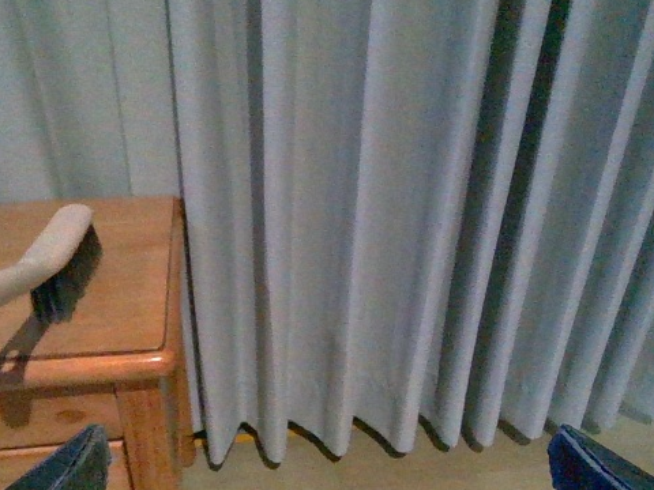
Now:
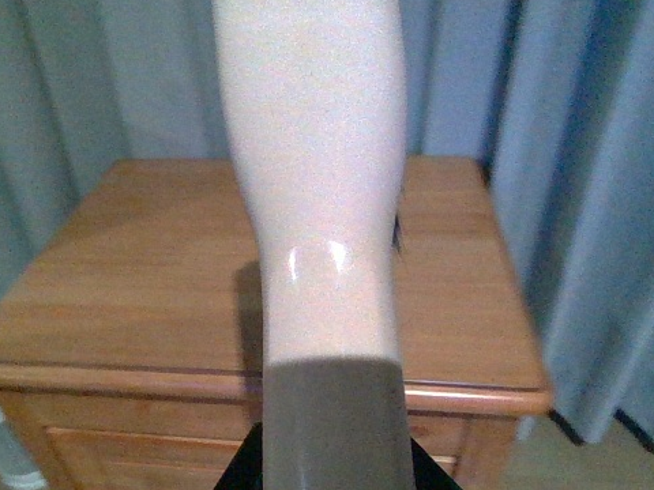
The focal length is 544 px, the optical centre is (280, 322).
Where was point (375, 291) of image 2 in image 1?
moved
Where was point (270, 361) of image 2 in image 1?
moved
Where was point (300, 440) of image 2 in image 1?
moved
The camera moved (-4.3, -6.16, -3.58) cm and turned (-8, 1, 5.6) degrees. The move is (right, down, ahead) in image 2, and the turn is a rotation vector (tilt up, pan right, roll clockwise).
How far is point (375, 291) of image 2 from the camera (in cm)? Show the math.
Same point in image 1: it moved, so can't triangulate
Estimated depth ≈ 9.1 cm
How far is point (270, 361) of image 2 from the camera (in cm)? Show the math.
Same point in image 1: it moved, so can't triangulate
Estimated depth ≈ 8.9 cm
